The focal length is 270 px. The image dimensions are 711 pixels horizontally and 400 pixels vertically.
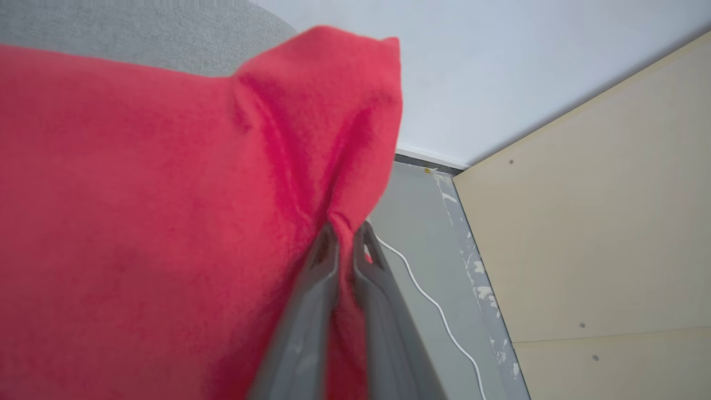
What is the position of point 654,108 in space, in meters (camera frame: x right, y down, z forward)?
(0.596, -0.225, 0.506)

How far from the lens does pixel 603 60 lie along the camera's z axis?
475 millimetres

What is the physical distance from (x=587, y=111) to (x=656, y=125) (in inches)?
5.63

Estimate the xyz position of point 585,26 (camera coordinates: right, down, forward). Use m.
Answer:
(0.367, -0.312, 0.412)

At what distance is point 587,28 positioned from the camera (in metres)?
0.415

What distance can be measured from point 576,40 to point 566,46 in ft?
0.050

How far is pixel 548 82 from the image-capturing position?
51.8 cm

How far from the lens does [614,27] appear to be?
0.417m

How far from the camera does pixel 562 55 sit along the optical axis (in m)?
0.463

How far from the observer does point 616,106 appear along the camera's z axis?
57.5 cm

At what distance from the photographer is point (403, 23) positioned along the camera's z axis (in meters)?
0.398

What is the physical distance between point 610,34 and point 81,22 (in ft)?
2.250

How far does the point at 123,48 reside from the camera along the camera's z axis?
0.551ft

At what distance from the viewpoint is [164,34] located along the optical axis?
0.630 feet

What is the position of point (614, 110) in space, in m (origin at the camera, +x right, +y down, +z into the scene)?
(0.579, -0.247, 0.583)
